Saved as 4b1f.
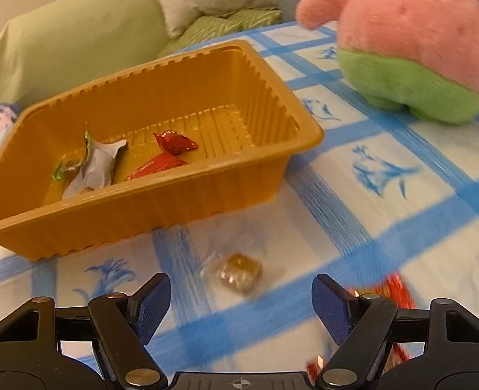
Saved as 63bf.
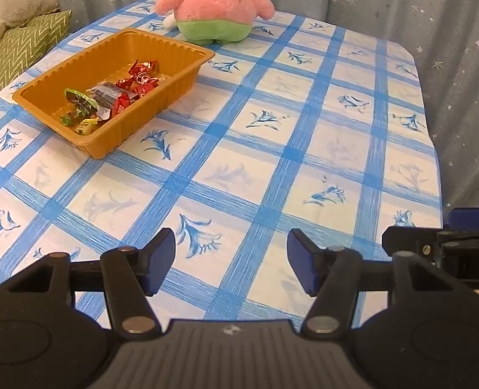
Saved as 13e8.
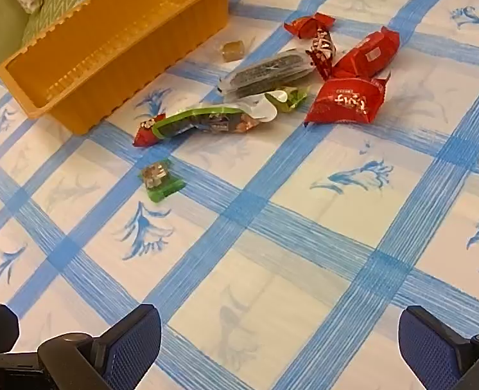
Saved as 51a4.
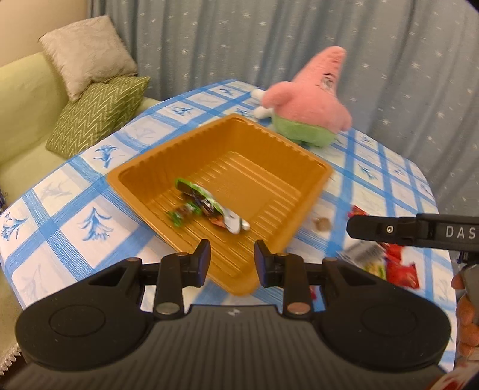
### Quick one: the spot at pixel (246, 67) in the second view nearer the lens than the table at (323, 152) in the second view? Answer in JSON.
{"result": false}

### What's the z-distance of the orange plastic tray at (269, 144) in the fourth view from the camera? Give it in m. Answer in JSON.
{"result_m": 0.385}

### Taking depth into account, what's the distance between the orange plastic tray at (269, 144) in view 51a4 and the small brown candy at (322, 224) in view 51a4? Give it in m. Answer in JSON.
{"result_m": 0.164}

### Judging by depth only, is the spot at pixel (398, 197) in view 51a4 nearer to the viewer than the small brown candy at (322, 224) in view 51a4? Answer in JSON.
{"result": false}

